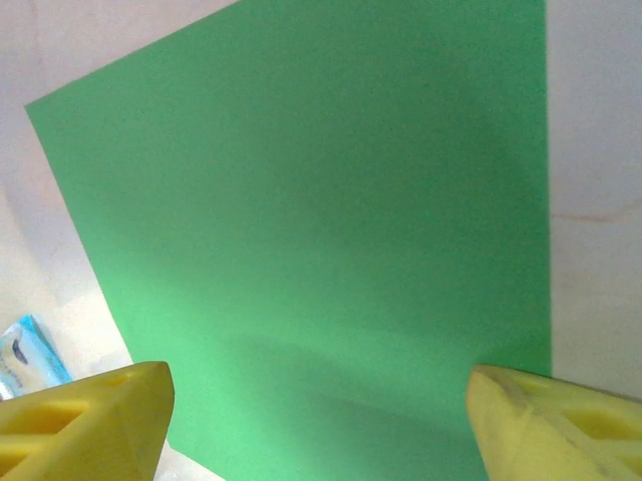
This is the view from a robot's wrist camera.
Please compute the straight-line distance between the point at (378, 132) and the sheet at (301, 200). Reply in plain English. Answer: About 28 millimeters.
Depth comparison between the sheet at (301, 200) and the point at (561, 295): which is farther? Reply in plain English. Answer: The sheet at (301, 200) is farther.
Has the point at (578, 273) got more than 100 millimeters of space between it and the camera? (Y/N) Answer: N
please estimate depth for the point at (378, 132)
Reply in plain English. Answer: 81 millimeters, roughly.
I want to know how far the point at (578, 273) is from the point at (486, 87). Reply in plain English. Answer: Approximately 37 millimeters.
